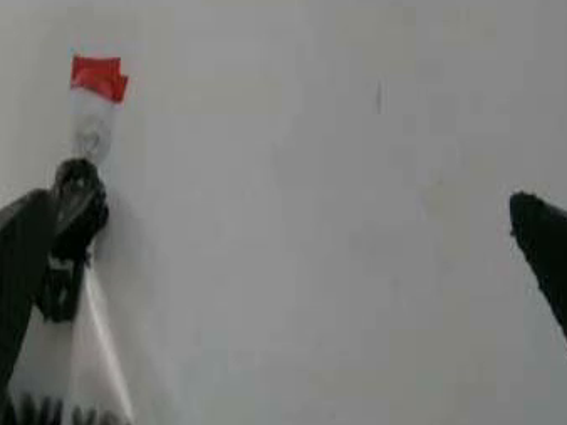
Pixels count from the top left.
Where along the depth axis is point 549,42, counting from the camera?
about 472 millimetres
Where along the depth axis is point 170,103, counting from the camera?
about 494 millimetres
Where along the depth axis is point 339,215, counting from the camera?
about 469 millimetres
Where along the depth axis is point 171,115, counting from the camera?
about 493 millimetres
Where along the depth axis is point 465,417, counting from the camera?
about 442 millimetres
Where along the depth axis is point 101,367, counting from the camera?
about 437 millimetres
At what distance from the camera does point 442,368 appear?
about 448 millimetres
